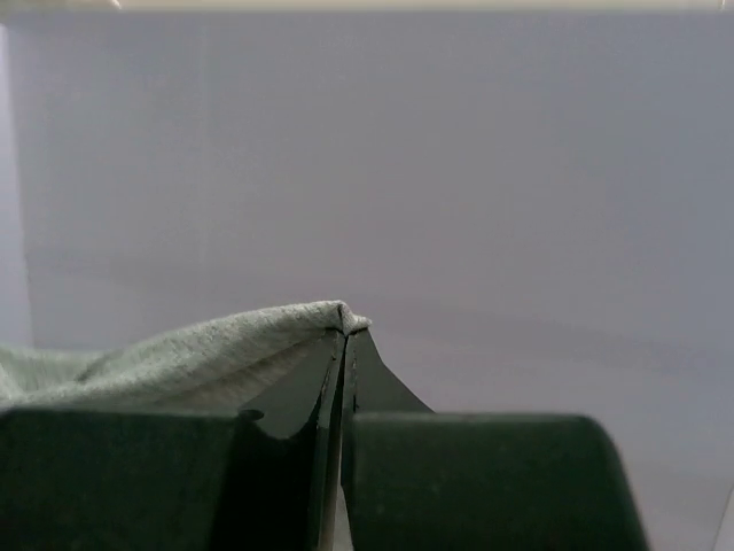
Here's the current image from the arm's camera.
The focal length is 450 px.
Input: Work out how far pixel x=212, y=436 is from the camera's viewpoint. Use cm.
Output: 3 centimetres
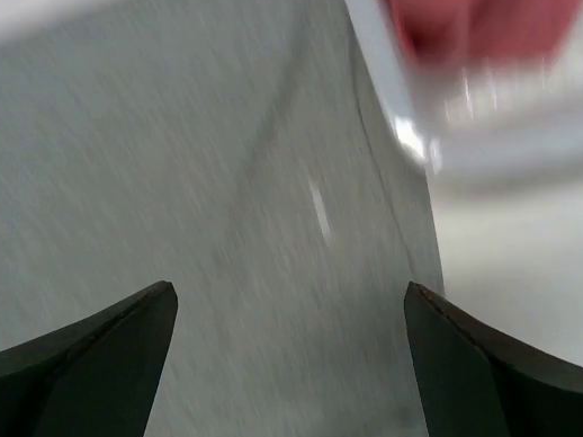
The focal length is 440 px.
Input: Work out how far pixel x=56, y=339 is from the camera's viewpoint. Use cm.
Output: 9 centimetres
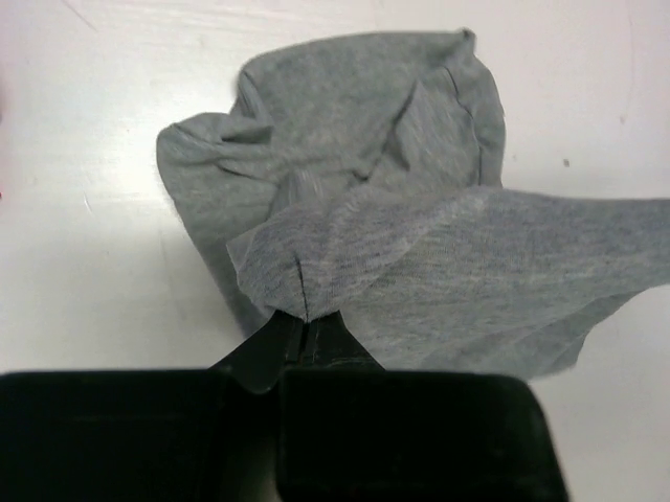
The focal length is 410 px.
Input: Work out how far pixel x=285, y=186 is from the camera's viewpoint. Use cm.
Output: 29 centimetres
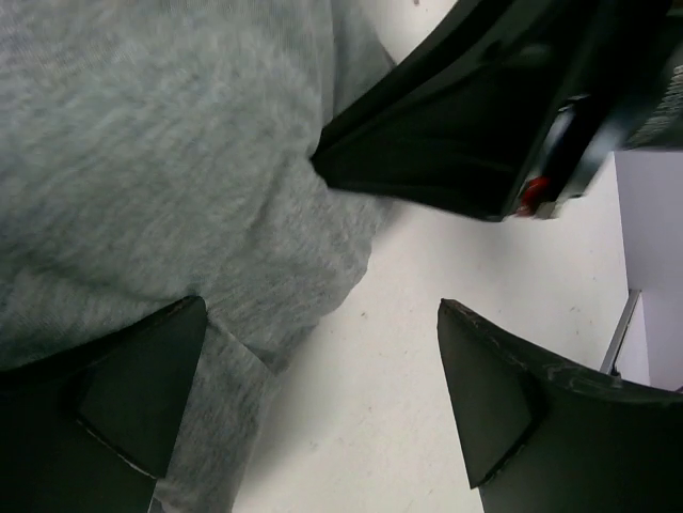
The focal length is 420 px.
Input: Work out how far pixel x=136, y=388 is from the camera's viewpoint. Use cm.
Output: 10 centimetres
